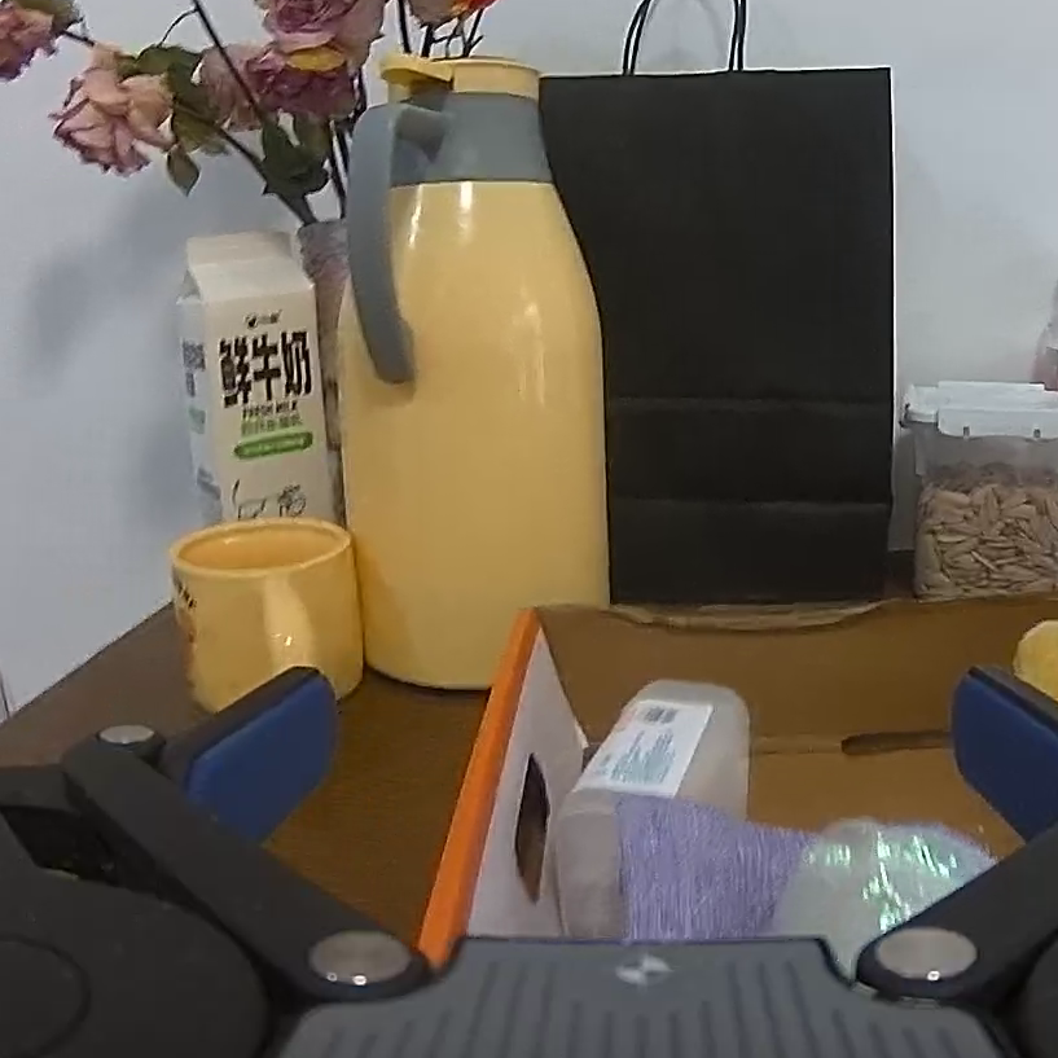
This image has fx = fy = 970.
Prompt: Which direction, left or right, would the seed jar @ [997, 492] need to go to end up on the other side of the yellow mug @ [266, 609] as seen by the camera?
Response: left

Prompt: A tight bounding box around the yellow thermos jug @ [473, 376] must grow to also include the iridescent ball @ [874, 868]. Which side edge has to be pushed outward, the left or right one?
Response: right

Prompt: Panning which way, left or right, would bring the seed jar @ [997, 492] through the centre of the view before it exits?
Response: right

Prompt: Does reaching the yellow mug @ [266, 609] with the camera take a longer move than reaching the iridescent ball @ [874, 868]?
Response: yes

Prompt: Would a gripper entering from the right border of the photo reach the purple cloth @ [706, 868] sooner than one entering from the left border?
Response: yes

